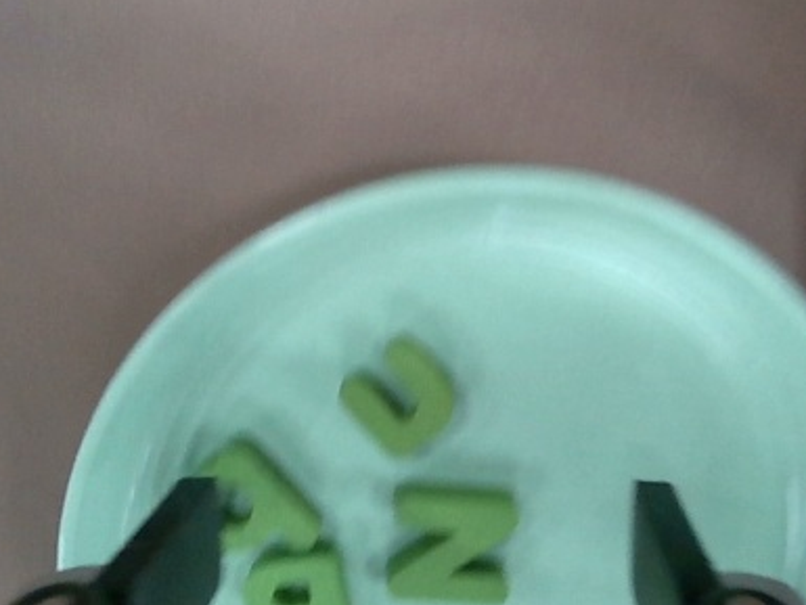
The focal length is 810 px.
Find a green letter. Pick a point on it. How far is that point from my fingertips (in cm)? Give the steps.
Where the fingertips would meet: pixel (424, 537), depth ~ 16.4 cm
Green letter: pixel (465, 520), depth ~ 20.1 cm
Ahead = object depth - fingertip depth = 20.1 - 16.4 = 3.7 cm
Right of the fingertips ~ 0.8 cm
Down from the fingertips ~ 1.0 cm
Straight-line distance = sqrt(ahead**2 + right**2 + down**2) = sqrt(3.7**2 + 0.8**2 + 1.0**2) = 3.9 cm
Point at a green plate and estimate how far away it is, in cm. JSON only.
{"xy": [620, 342], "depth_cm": 20.4}
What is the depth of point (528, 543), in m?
0.214
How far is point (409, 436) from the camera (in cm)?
19.6
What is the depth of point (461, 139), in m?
0.200
